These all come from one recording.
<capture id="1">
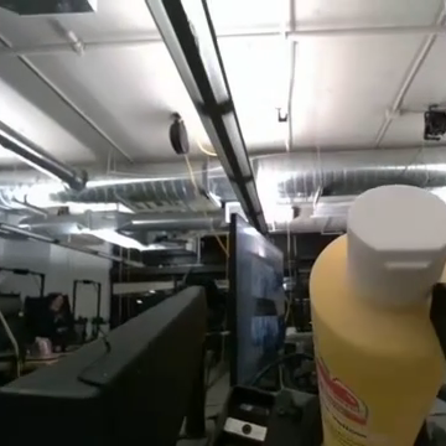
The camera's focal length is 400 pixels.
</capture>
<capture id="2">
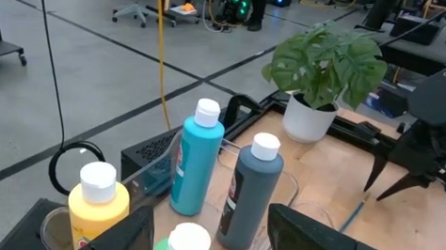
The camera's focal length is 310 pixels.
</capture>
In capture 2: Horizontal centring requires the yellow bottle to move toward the right.
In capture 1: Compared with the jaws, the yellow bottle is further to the right in the image.
